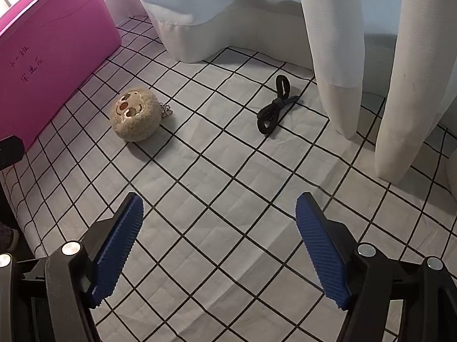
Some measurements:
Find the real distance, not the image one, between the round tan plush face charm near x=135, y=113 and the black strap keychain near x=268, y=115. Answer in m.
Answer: 0.152 m.
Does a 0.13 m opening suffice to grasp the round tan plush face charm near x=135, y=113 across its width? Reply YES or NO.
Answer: YES.
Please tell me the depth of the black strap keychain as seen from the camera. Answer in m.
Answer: 0.284 m.
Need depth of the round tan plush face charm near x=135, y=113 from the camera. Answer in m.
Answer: 0.288 m.
